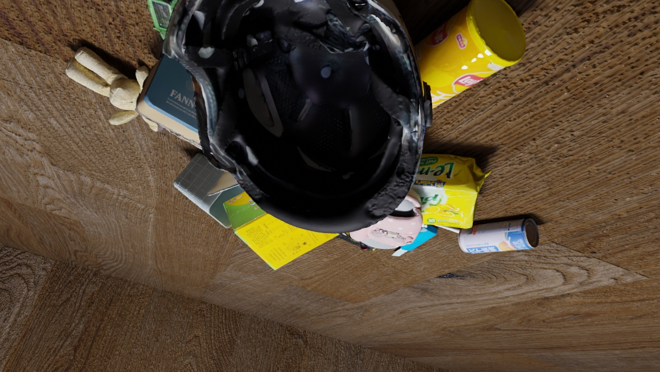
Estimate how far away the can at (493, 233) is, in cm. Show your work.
Edges: (458, 240), (538, 232)
True span ≈ 14.9 cm
Apparent span = √((538 − 458)² + (240 − 232)²) = 80 px
Focal length ≈ 470 px
Depth = focal length × true span ÷ apparent span = 470 × 14.9 ÷ 80 = 87.5 cm
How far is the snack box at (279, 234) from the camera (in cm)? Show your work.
Edges: (224, 203), (318, 246)
True span ≈ 19.8 cm
Apparent span = √((318 − 224)² + (246 − 203)²) = 103 px
Depth = focal length × true span ÷ apparent span = 470 × 19.8 ÷ 103 = 90.3 cm
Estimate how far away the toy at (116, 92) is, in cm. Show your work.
Edges: (77, 50), (161, 130)
True span ≈ 17.0 cm
Apparent span = √((161 − 77)² + (130 − 50)²) = 116 px
Depth = focal length × true span ÷ apparent span = 470 × 17.0 ÷ 116 = 68.9 cm
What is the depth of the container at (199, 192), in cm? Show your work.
Edges: (174, 180), (231, 225)
True span ≈ 13.7 cm
Apparent span = √((231 − 174)² + (225 − 180)²) = 73 px
Depth = focal length × true span ÷ apparent span = 470 × 13.7 ÷ 73 = 88.2 cm
